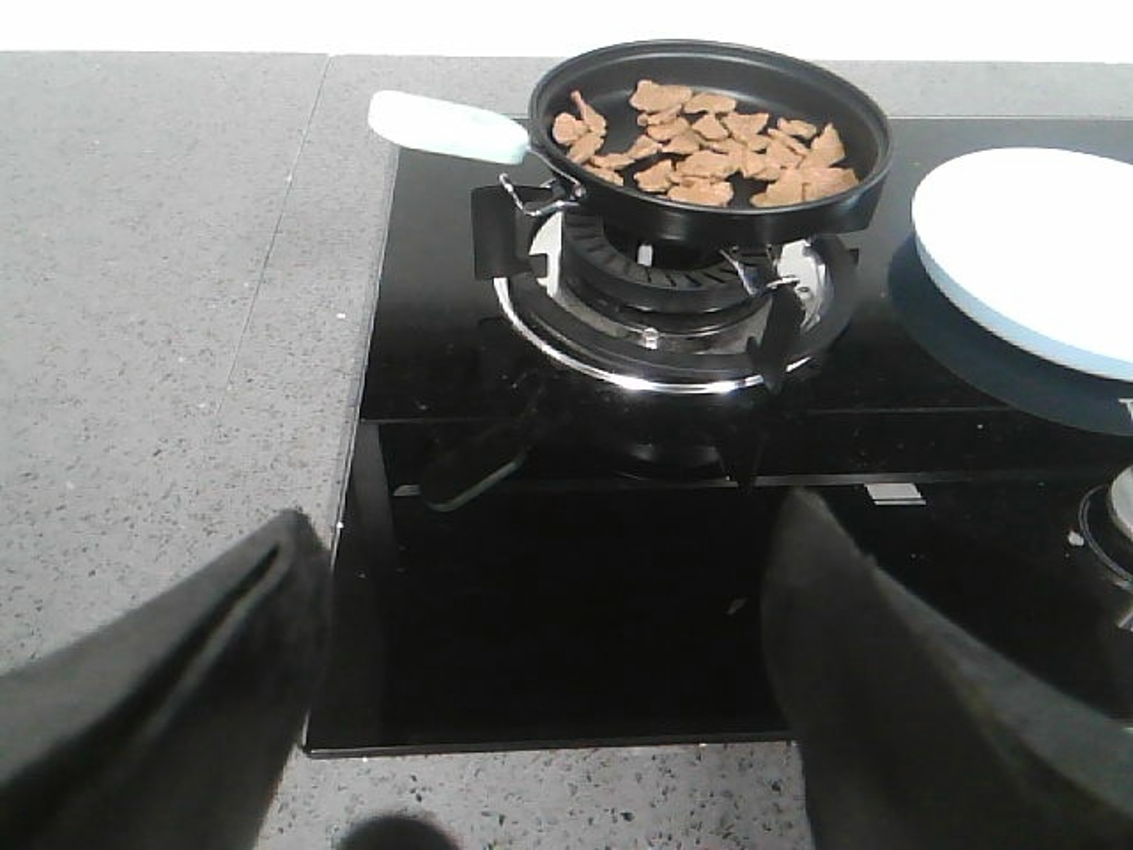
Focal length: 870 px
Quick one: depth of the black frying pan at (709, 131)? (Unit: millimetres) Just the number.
413
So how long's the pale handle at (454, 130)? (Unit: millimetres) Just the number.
63
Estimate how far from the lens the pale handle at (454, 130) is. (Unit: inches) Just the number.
12.9
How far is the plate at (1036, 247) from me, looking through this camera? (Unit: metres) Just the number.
0.481
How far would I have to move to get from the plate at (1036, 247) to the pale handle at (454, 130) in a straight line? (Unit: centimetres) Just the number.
33.8
